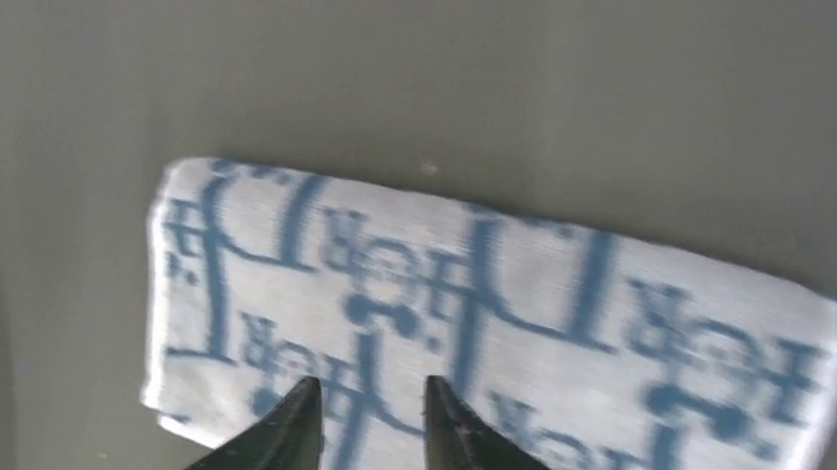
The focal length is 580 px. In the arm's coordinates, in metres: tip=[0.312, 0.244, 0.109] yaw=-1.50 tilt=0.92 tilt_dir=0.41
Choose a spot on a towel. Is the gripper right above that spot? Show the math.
Towel: pixel (664, 374)
Spot straight below the gripper: (451, 359)
Error right in the image: about 0.072 m
Error up in the image: about 0.000 m
Image right, in the arm's axes = (cos(yaw), sin(yaw)) = (cos(-1.50), sin(-1.50)) = (0.071, -0.997)
Image up, in the arm's axes = (-sin(yaw), cos(yaw)) = (0.997, 0.071)
Move = error right * image right + error up * image up = 0.072 * (0.071, -0.997) + 0.000 * (0.997, 0.071) = (0.005, -0.072) m
Target = tip + move = (0.312, 0.244) + (0.005, -0.072) = (0.317, 0.172) m
Length of the move = sqrt(0.005^2 + (-0.072)^2) = 0.072 m
Lined up (within 0.02 m)? 0.072 >= 0.02, so no
